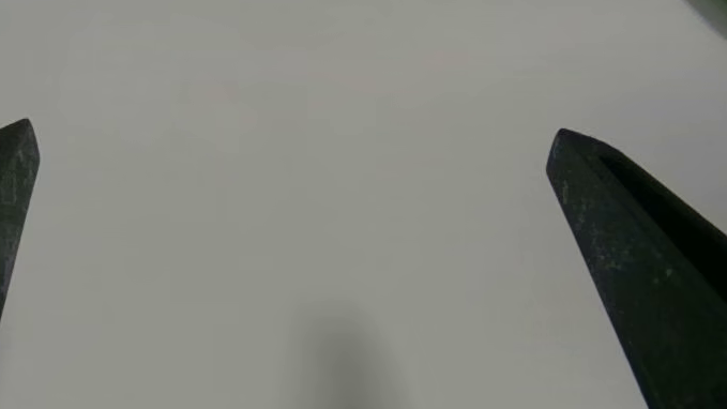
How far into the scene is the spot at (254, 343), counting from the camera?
~19.6 cm
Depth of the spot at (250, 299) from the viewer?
~20.5 cm
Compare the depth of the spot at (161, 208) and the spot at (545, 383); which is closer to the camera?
The spot at (545, 383)
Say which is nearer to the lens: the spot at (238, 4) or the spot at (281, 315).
The spot at (281, 315)
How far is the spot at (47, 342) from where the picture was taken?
~19.4 cm
